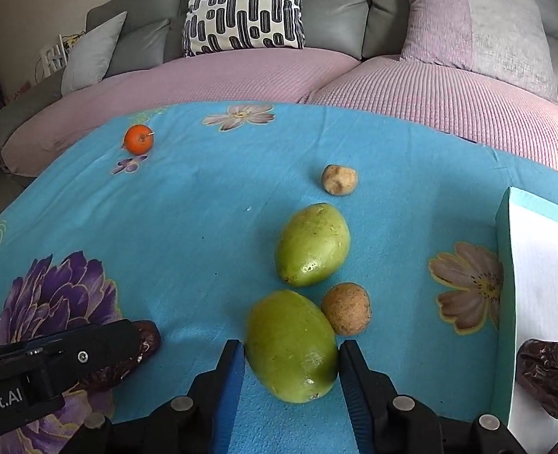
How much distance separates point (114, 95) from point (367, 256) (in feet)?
2.567

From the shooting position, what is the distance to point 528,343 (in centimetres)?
9.4

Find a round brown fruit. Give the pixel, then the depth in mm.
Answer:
(346,309), 126 mm

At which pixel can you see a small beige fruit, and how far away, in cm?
(338, 178), 20.4 cm

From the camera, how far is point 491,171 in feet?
0.729

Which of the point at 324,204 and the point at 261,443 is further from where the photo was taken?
the point at 324,204

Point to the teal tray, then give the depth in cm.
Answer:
(510,279), 11.4 cm

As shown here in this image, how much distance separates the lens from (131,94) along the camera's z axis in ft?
1.956

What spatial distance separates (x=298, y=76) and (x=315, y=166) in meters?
0.373

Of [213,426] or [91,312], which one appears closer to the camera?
[213,426]

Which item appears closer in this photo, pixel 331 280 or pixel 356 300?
pixel 356 300

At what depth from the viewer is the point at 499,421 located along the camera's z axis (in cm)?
5.2

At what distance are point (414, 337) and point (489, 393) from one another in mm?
51

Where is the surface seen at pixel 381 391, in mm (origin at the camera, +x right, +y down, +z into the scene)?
(31, 49, 75)

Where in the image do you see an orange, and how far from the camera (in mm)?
(139,139), 301 mm

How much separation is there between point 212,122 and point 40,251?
9.34 inches

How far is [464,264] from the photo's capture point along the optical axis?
15.7cm

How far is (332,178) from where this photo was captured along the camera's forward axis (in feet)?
0.674

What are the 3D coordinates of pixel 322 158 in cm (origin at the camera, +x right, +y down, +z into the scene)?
(3.7, -5.9, 25.0)

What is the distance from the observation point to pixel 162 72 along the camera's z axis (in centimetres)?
69.1

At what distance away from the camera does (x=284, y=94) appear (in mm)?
468
